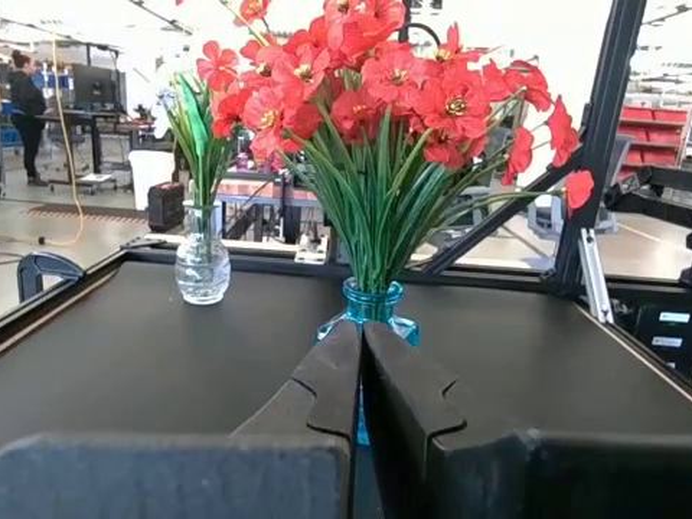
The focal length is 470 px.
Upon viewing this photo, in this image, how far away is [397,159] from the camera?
305mm

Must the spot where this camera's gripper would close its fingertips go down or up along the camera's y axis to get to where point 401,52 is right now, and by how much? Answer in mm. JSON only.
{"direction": "up", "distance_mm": 137}

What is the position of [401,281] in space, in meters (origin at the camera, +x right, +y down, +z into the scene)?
(0.090, 0.037, 0.779)

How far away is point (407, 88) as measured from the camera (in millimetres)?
267

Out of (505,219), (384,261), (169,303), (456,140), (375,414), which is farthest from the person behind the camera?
(505,219)

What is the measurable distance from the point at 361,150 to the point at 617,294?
0.665m

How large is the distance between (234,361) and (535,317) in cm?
42.8

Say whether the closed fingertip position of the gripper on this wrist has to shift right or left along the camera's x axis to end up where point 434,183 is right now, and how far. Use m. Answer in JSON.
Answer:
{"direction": "right", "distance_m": 0.055}

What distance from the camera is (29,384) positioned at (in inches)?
16.66

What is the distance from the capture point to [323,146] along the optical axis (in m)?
0.296

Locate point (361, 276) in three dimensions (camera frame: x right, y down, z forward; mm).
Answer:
(11, 13, 358)

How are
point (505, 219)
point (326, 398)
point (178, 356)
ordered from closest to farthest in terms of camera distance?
point (326, 398) → point (178, 356) → point (505, 219)

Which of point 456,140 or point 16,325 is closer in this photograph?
point 456,140

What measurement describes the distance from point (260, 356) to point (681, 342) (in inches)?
27.88

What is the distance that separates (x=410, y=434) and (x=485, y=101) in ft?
0.776

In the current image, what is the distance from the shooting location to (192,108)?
0.543m

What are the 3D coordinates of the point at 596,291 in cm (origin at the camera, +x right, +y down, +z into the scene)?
(36.8, 4.8, 70.6)

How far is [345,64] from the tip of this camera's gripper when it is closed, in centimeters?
21.2

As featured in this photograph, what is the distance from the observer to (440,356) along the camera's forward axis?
542 millimetres

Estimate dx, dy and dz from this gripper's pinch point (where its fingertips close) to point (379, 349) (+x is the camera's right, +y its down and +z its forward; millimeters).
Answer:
(2, -3, -23)

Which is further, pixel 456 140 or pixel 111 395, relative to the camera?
pixel 111 395

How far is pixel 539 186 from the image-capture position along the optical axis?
706 mm

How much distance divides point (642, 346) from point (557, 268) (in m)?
0.202

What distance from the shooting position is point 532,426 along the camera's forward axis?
1.399 feet

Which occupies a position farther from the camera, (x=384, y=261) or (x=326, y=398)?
(x=384, y=261)

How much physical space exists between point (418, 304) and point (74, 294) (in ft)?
1.601

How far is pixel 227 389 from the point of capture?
0.443 meters
